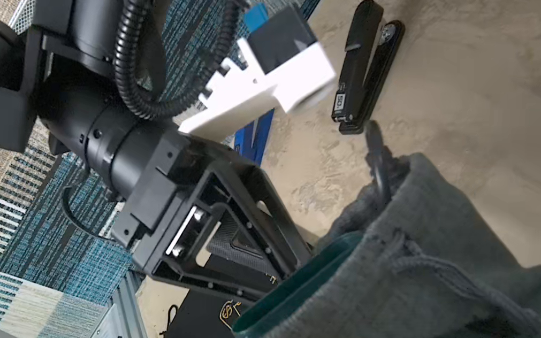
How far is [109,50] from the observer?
0.20 meters

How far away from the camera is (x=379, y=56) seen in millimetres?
528

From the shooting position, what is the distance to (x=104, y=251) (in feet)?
2.40

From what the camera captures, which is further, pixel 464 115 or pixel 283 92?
pixel 464 115

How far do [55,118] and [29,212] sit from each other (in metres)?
0.54

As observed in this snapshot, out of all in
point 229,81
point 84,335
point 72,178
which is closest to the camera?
point 229,81

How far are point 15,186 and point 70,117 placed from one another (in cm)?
52.9

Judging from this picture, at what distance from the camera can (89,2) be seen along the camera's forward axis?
0.19 metres

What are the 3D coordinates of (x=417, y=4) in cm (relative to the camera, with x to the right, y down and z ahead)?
(18.7, -20.0, 54.0)

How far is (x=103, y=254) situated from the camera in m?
0.73

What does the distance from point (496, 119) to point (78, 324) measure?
83.9cm

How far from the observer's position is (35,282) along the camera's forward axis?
0.67 meters

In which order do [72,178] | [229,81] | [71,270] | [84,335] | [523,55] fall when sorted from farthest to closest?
1. [84,335]
2. [71,270]
3. [72,178]
4. [523,55]
5. [229,81]

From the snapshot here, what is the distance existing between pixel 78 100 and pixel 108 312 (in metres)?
0.68

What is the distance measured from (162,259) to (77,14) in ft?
0.44

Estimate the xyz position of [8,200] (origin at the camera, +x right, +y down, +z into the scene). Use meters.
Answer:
(-0.491, 0.054, 0.602)

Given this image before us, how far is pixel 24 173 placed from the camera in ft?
1.98

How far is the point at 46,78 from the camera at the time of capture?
211 mm

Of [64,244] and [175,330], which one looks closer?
[175,330]

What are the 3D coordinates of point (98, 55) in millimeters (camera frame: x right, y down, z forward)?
(-98, -60, 197)

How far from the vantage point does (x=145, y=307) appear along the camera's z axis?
656 mm

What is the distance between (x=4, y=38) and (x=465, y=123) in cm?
41.5

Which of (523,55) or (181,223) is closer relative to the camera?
(181,223)
